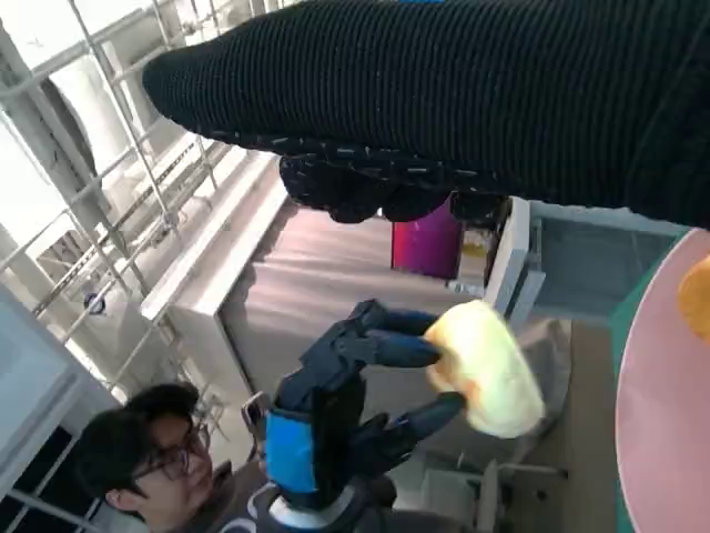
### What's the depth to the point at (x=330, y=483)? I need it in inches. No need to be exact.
12 inches

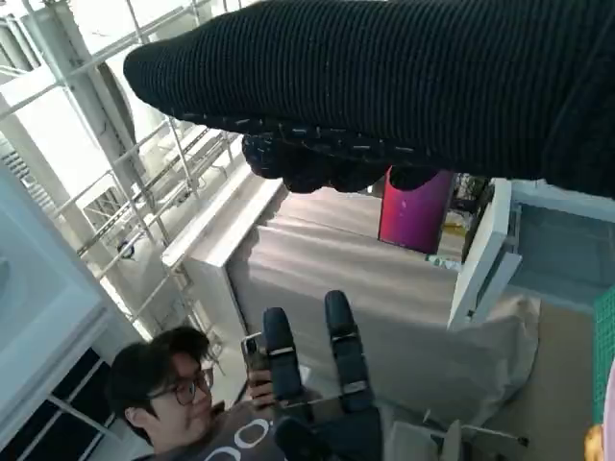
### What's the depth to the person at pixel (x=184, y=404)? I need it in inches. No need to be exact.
25 inches

